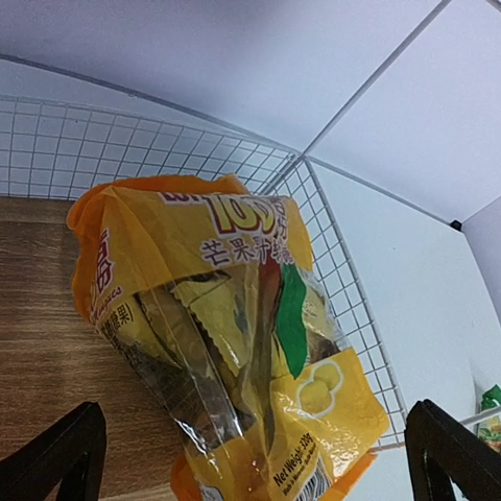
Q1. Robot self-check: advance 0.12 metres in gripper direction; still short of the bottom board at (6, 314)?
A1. No

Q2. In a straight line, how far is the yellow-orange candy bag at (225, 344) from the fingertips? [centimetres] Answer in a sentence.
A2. The yellow-orange candy bag at (225, 344) lies roughly 3.2 centimetres from the fingertips.

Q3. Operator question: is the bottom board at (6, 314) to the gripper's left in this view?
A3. Yes

